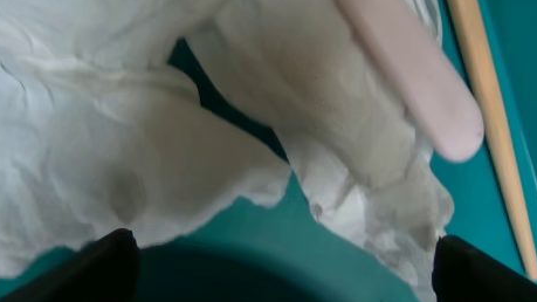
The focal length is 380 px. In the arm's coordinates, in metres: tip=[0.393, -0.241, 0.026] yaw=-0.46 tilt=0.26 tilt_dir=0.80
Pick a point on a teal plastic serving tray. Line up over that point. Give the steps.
Teal plastic serving tray: pixel (264, 249)
Going straight down, the gripper lands at: (278, 204)
Gap right in the image ≈ -0.005 m
Gap up in the image ≈ -0.018 m
Image right, in the arm's axes = (cos(yaw), sin(yaw)) = (cos(-0.46), sin(-0.46)) = (0.896, -0.444)
Image up, in the arm's axes = (-sin(yaw), cos(yaw)) = (0.444, 0.896)
Move = gap right * image right + gap up * image up = -0.005 * (0.896, -0.444) + (-0.018) * (0.444, 0.896) = (-0.012, -0.014) m
Goal = tip + move = (0.393, -0.241) + (-0.012, -0.014) = (0.381, -0.255) m
Distance to move = sqrt((-0.012)^2 + (-0.014)^2) = 0.018 m
Lined up before moving (within 0.02 m)? 0.018 < 0.02, so yes
